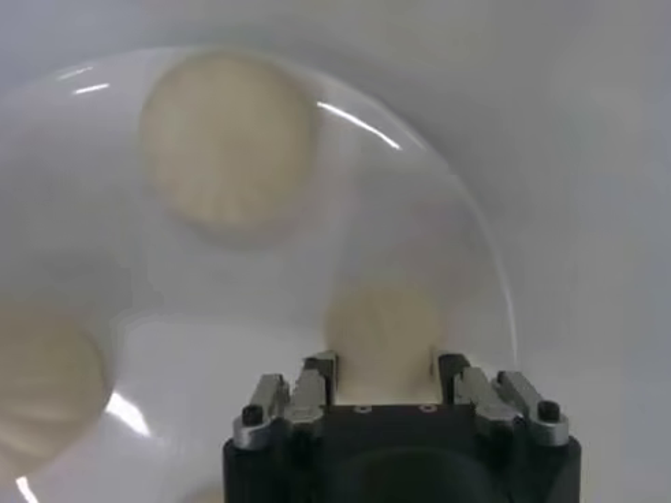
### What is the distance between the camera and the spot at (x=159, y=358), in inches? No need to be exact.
10 inches

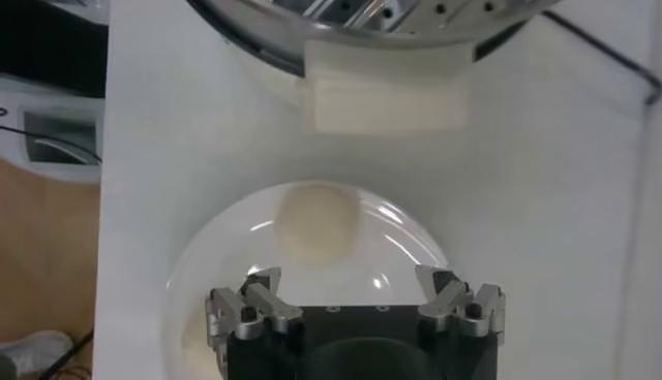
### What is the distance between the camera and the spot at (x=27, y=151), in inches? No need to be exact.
32 inches

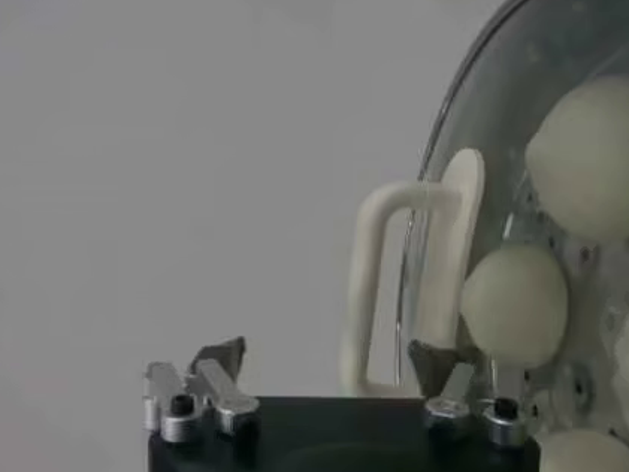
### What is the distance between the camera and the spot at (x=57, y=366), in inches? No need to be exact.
24 inches

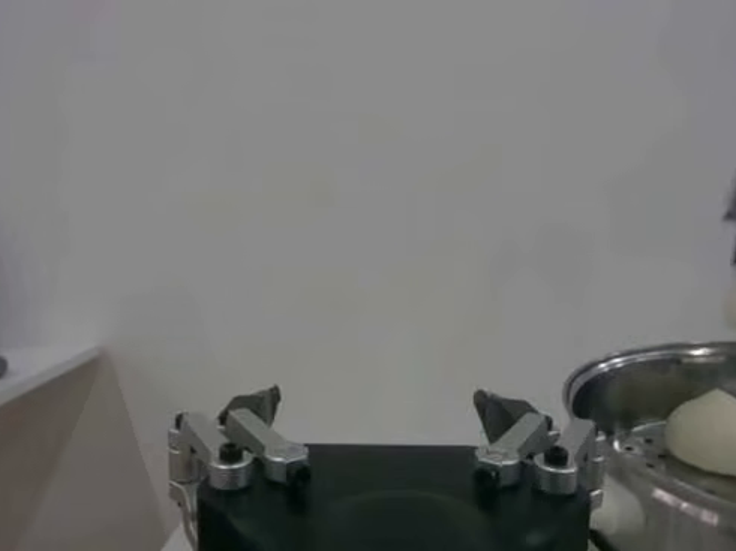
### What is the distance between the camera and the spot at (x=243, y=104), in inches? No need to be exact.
27 inches

